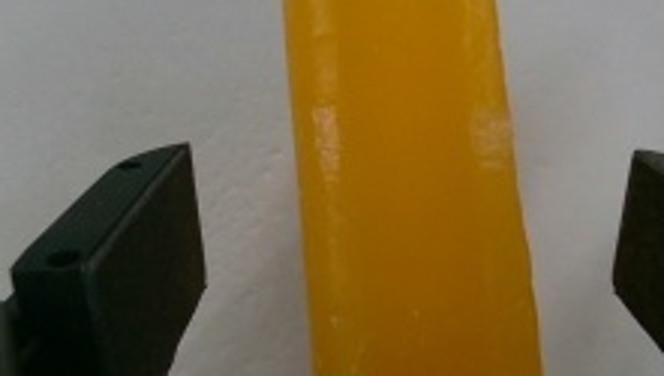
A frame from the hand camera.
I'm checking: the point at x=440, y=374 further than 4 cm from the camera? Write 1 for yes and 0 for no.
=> 1
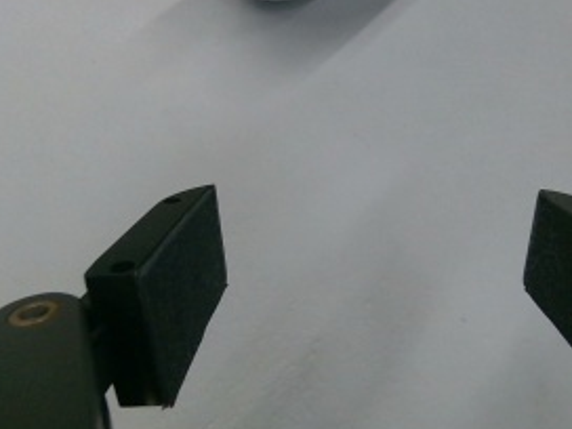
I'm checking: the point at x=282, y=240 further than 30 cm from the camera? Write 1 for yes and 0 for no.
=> 0
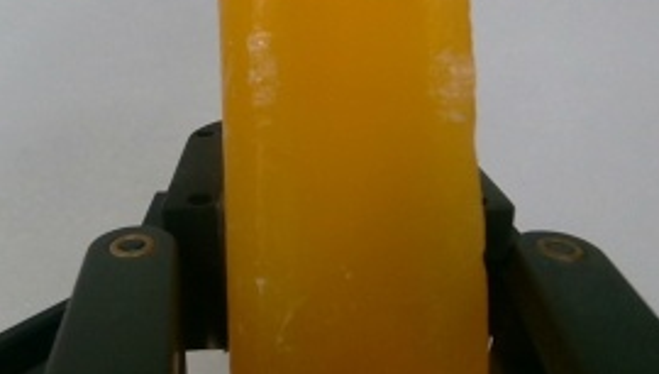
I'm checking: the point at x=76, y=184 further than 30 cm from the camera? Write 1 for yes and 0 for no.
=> 0
